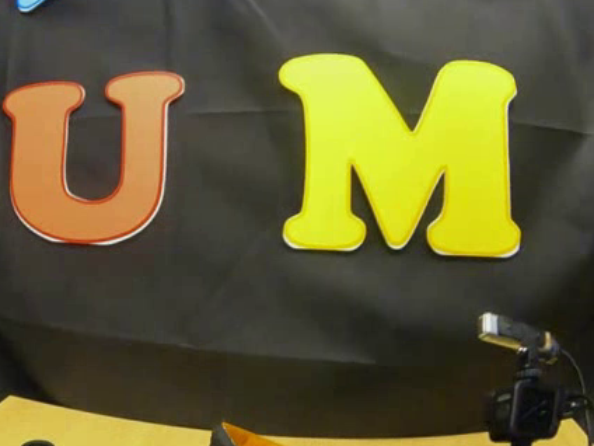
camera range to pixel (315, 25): 0.587 meters
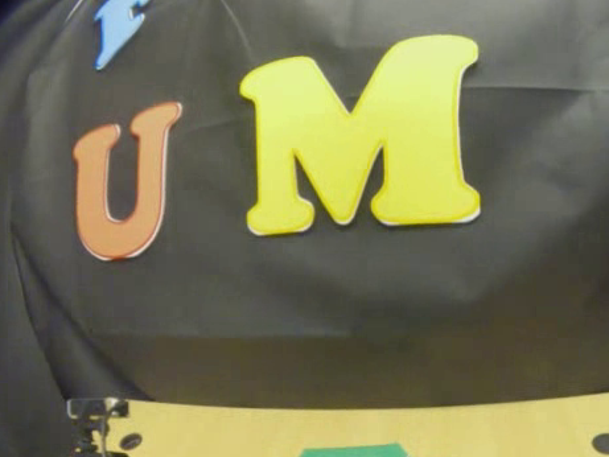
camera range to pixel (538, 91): 0.474 meters
